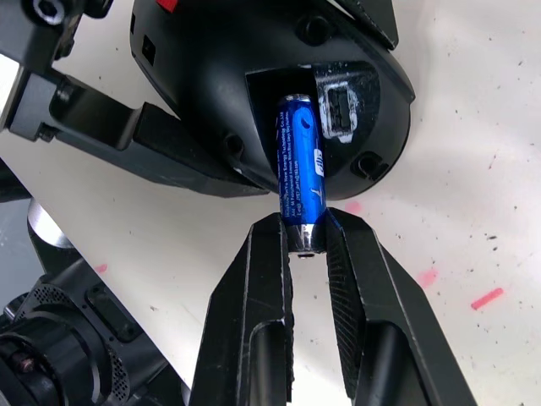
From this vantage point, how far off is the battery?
About 9.6cm

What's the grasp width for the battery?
About 1.3cm

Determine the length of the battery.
About 4.7cm

